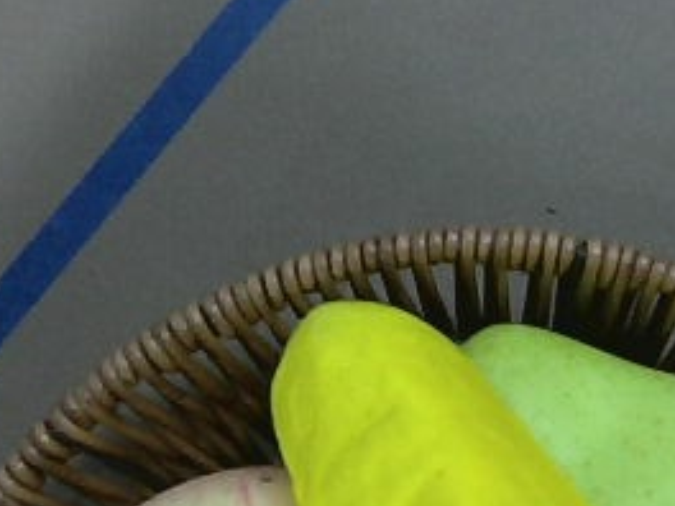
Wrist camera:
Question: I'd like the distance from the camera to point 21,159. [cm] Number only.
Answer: 28.4

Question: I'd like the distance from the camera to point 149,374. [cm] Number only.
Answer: 24.1

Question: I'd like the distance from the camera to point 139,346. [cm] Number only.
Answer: 24.0

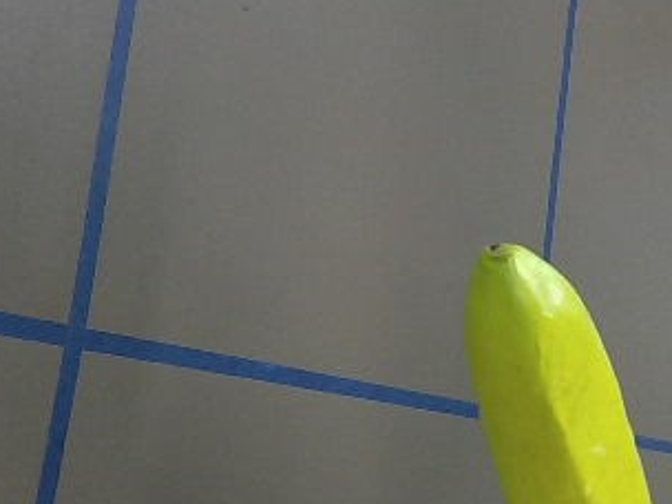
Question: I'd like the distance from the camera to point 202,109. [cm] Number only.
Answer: 51.2

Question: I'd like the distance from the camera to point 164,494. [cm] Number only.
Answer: 49.2

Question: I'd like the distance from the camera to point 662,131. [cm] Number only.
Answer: 90.5

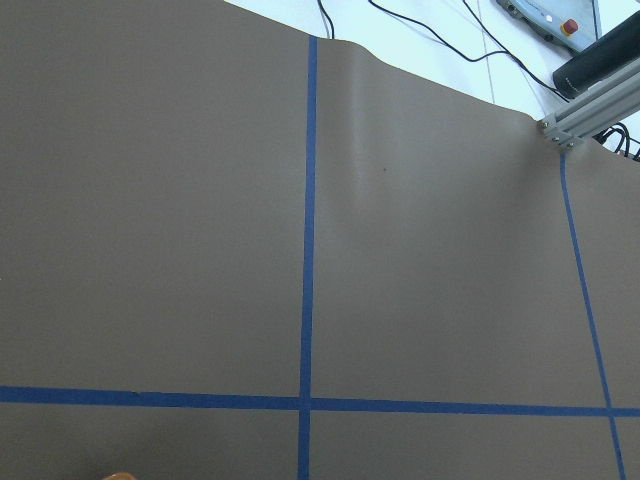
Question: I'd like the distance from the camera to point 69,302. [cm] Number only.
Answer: 33.6

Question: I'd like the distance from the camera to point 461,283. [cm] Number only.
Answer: 51.1

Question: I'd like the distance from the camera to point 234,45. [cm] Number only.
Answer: 47.6

